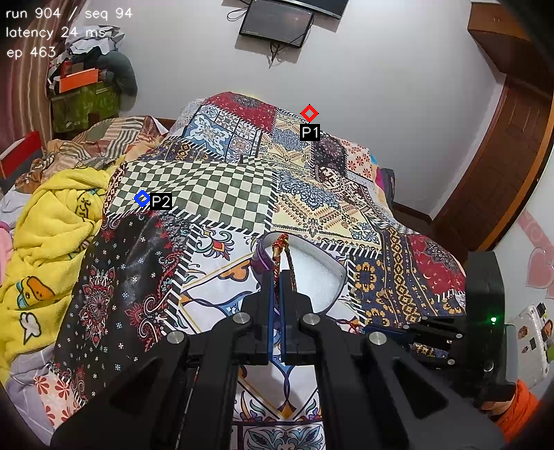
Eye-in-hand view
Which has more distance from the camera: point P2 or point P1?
Point P1.
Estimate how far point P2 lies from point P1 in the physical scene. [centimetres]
137.7 centimetres.
